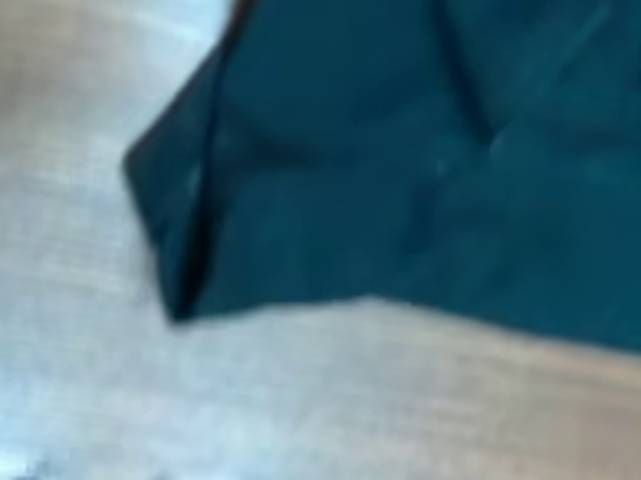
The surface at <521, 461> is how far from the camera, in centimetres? 39.7
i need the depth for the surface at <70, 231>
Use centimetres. 33.1
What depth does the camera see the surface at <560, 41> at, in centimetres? 32.6
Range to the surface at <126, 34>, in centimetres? 31.5
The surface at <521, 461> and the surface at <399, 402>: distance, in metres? 0.056
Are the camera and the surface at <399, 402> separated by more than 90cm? no
